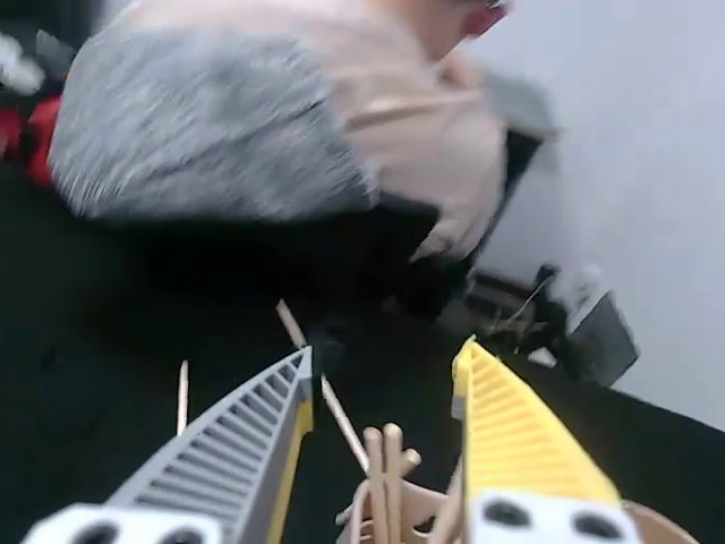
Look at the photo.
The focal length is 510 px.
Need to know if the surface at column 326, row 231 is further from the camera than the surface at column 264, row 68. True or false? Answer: true
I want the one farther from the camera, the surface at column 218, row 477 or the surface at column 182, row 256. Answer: the surface at column 182, row 256
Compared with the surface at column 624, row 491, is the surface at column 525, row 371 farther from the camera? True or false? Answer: true
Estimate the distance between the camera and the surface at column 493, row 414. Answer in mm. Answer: 104 millimeters
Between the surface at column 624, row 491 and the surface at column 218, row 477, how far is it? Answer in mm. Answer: 479 millimeters
